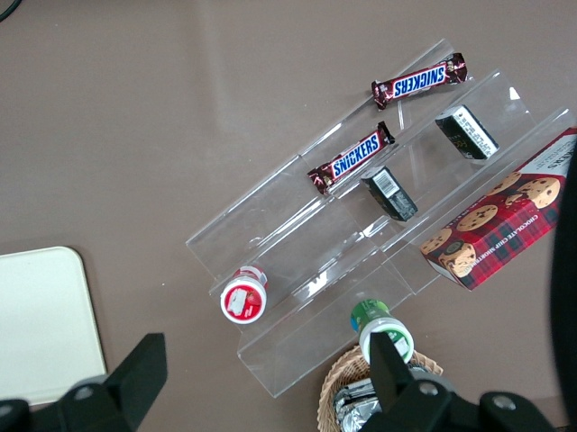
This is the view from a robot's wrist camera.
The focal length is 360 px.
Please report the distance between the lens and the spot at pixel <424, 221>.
0.520 meters
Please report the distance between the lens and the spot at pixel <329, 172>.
0.494 meters
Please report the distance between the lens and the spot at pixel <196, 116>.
0.568 meters
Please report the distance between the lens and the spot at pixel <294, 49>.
0.562 meters
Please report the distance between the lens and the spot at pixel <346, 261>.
0.552 meters
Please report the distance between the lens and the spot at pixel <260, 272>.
0.486 meters
